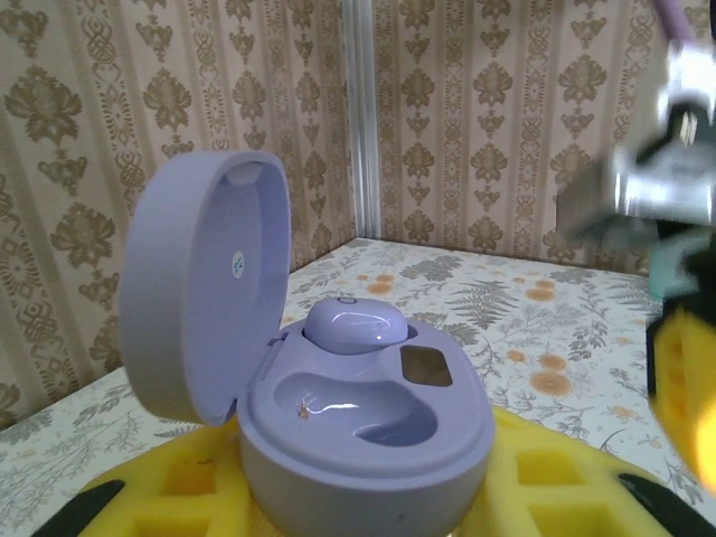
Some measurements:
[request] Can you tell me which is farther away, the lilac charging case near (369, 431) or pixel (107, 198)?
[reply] Pixel (107, 198).
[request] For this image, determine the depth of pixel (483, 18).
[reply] 72.2 cm.
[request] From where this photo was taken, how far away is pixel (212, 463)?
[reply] 6.4 cm.
